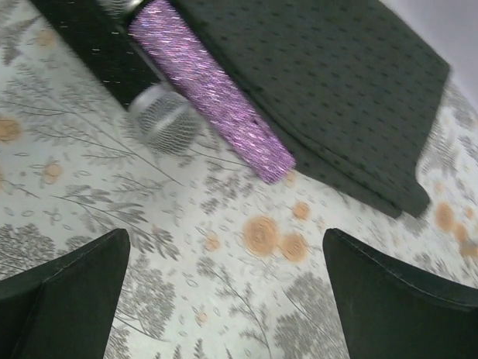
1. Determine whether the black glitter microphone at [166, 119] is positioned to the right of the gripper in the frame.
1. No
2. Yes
1.
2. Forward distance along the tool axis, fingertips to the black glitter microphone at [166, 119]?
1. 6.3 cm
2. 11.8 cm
2.
